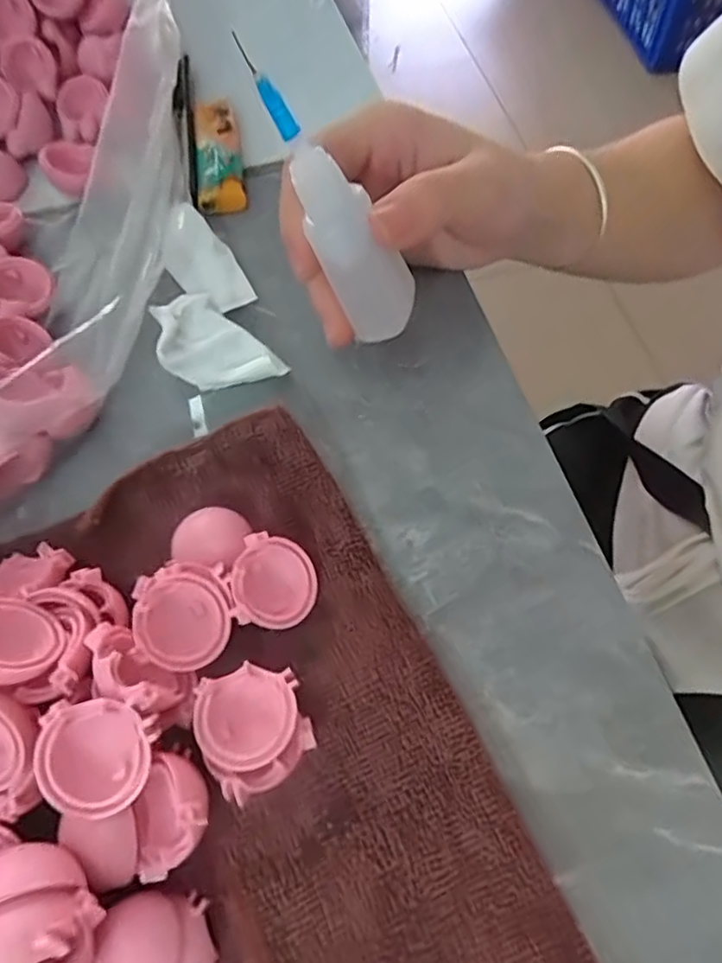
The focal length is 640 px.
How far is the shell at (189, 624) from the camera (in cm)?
20.3
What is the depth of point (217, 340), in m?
0.262
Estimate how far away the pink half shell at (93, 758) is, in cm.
17.2
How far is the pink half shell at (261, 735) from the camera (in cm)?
19.2
